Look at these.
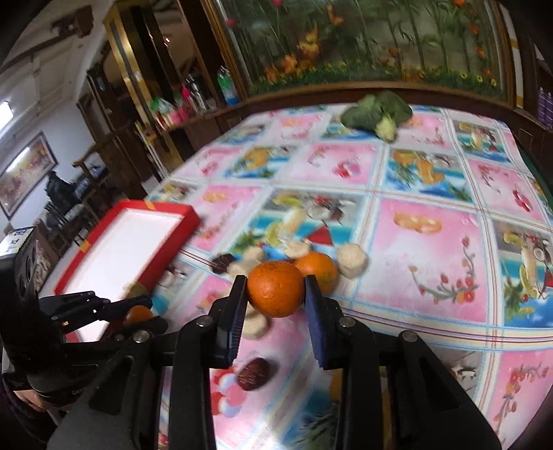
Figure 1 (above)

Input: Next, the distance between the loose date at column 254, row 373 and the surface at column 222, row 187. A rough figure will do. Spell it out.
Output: Twenty-nine centimetres
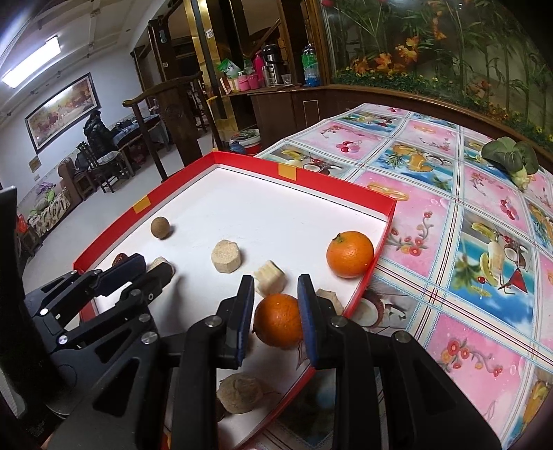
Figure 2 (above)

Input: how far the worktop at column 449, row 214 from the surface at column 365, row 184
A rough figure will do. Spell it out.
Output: Eleven centimetres
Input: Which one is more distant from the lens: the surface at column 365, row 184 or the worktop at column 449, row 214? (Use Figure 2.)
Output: The surface at column 365, row 184
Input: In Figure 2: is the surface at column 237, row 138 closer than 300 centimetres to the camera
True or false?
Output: True
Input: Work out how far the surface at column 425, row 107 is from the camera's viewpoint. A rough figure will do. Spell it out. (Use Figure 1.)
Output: Thirty-four centimetres
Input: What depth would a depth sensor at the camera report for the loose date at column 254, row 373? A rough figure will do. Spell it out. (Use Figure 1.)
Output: Twelve centimetres
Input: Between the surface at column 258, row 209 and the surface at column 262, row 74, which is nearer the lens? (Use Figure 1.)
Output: The surface at column 258, row 209
